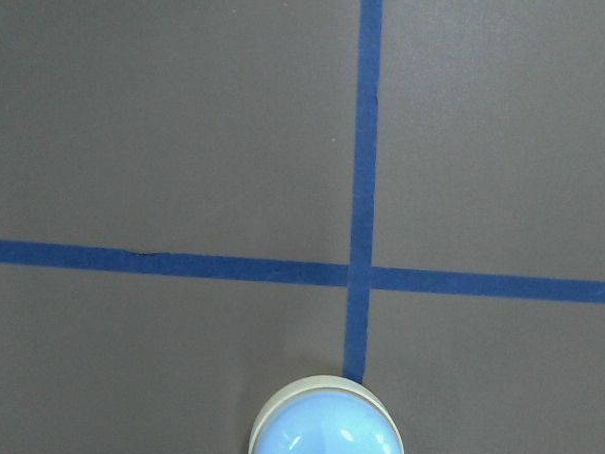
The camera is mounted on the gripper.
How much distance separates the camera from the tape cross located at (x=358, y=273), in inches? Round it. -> 8 in
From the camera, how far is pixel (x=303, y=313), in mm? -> 202 mm
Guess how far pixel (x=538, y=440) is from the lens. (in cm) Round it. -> 21 cm
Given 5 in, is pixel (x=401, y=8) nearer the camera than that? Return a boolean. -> false
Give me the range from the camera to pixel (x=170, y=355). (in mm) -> 198 mm
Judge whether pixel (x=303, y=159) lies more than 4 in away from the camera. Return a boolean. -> true
